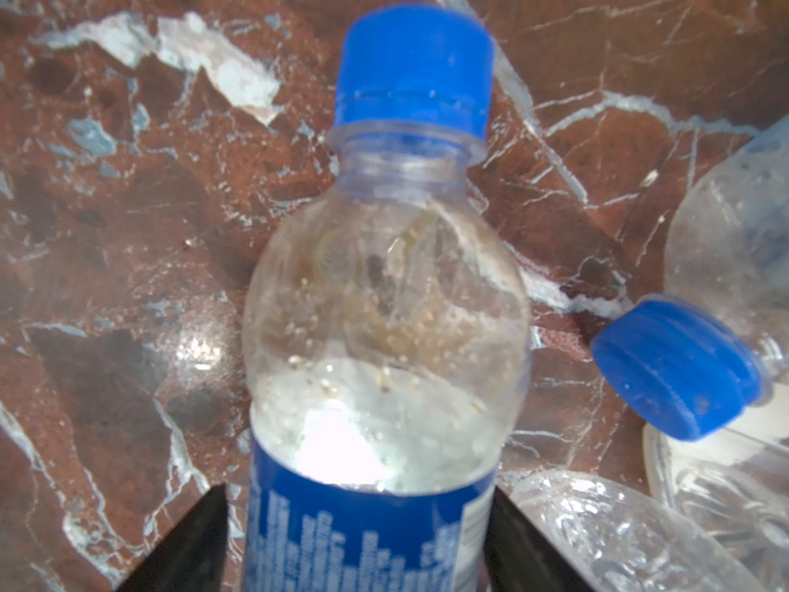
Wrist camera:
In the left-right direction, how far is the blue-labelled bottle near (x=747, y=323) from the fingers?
Right: 9.4 centimetres.
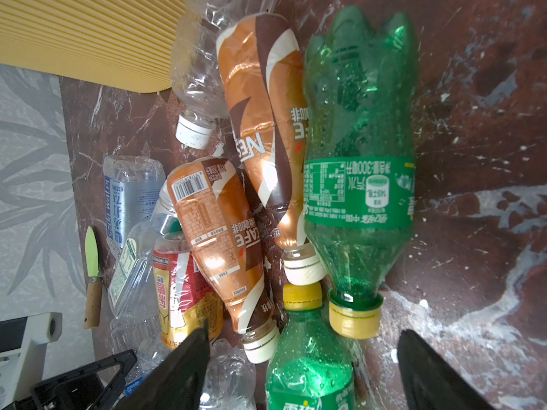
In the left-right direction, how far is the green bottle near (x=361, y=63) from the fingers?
Right: 3.1 centimetres.
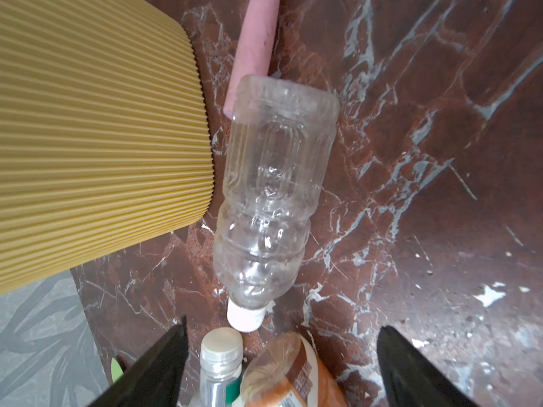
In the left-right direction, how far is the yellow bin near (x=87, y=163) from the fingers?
Left: 11.1 centimetres.
